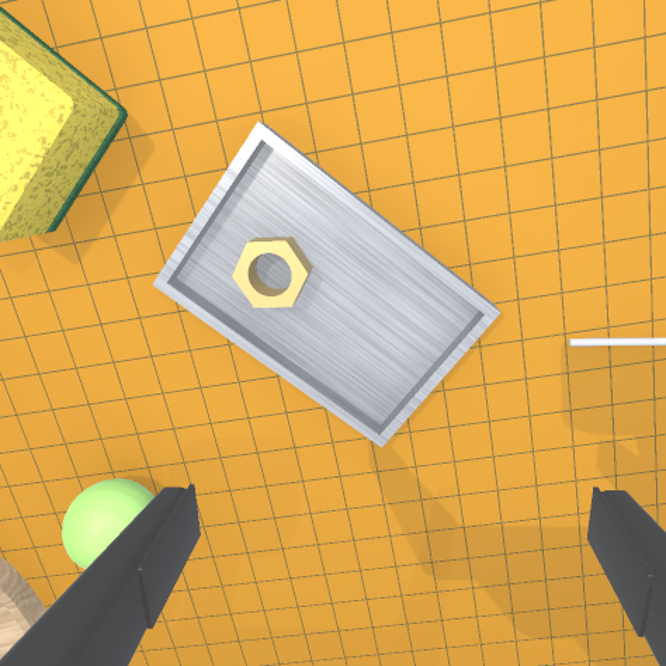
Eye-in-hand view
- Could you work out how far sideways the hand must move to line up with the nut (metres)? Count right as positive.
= -0.053
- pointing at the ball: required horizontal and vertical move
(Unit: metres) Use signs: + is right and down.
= -0.119, 0.068
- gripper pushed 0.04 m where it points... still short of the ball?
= yes
